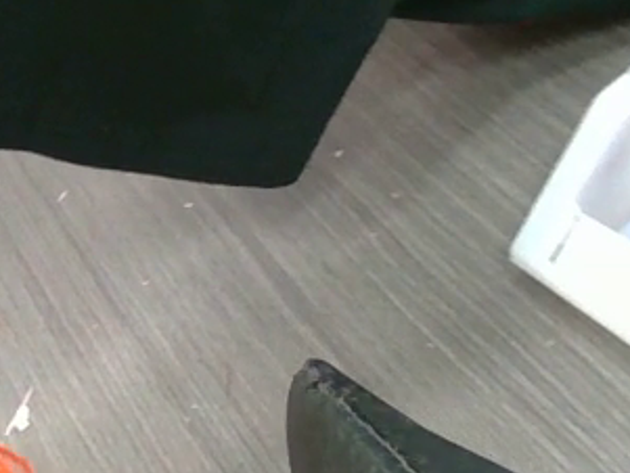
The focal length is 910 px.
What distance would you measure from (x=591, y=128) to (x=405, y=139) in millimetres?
114

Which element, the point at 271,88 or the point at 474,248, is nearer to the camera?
the point at 271,88

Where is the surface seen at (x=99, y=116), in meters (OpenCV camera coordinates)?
(-0.073, -0.041, 0.300)

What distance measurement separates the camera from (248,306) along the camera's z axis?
39.6cm

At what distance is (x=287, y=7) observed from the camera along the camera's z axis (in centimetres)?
30.1

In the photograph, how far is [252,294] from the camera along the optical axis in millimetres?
400

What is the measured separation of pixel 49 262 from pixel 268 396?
0.440 feet

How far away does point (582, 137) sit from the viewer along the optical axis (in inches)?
13.21

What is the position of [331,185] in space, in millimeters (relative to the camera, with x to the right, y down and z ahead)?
(5, -23, 426)

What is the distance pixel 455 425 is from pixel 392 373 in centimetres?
3.1

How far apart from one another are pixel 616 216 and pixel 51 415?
0.241 metres

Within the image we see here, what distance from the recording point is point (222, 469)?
1.169 feet

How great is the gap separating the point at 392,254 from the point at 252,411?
9.0cm

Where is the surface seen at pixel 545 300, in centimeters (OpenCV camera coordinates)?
(8.6, 2.5, 37.8)

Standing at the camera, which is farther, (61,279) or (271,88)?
(61,279)

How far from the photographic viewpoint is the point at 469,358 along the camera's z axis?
1.209 feet

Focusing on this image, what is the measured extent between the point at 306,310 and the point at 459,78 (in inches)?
5.43

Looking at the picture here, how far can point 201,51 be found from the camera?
11.73 inches

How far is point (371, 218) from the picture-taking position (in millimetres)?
412

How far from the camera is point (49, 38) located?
0.273 meters
